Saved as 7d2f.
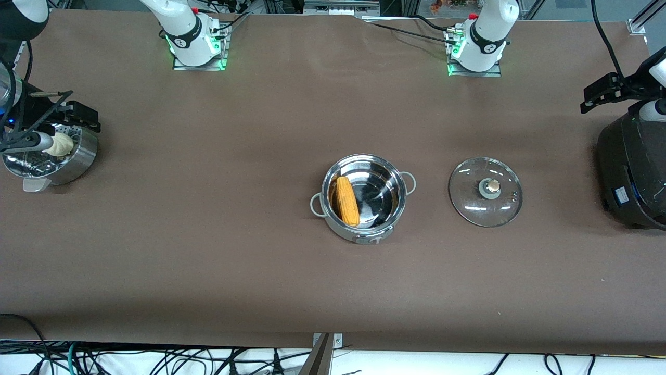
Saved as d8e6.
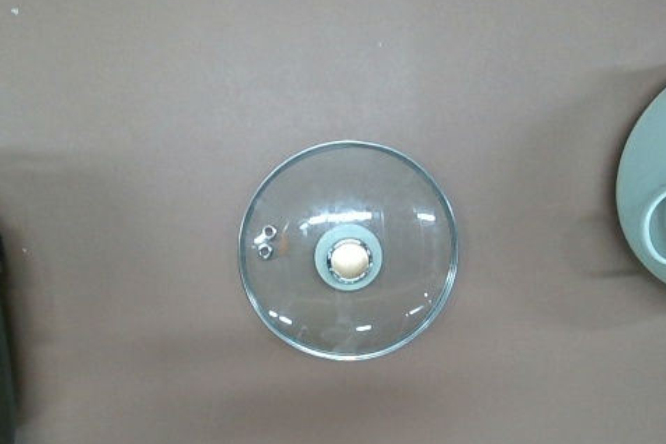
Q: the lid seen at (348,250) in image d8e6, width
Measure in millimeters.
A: 238 mm
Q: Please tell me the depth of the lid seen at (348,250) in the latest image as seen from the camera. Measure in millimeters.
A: 557 mm
